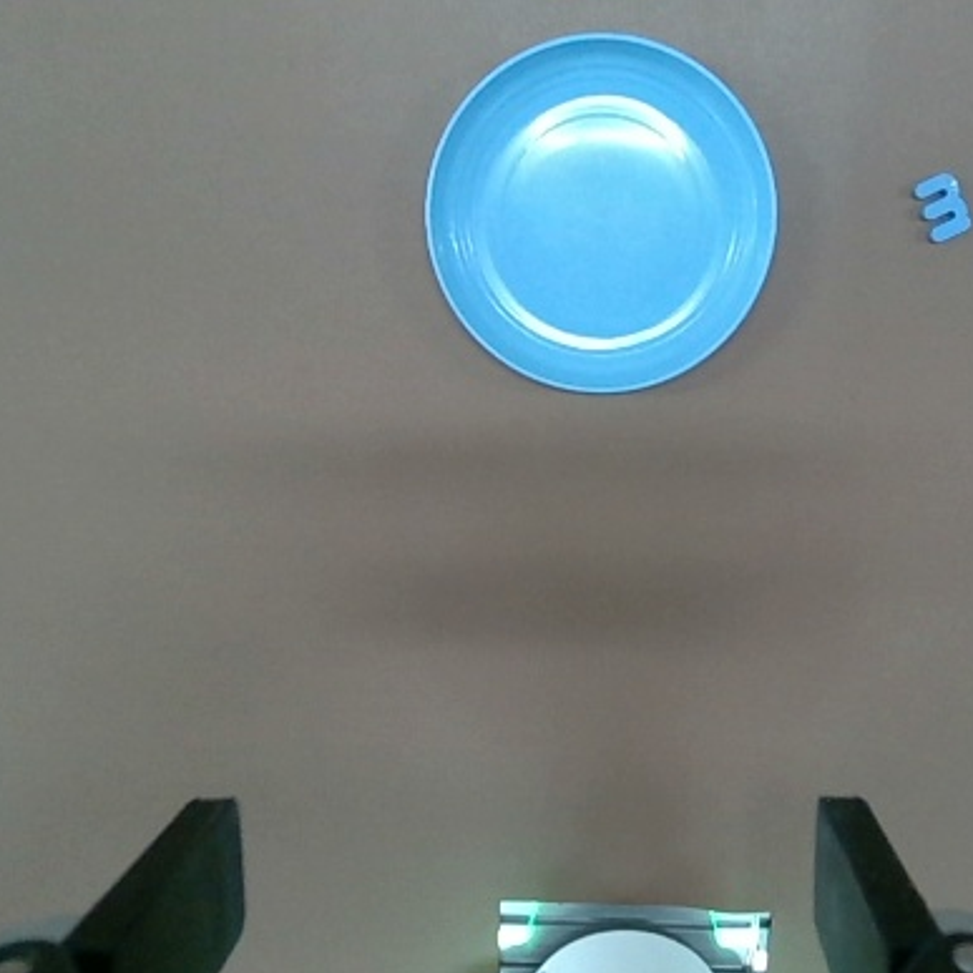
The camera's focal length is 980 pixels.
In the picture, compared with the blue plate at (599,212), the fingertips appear lower.
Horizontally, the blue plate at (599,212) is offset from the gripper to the right.
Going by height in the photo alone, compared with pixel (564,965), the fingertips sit higher.
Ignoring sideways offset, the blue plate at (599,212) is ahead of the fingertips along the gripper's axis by 41.6 centimetres.
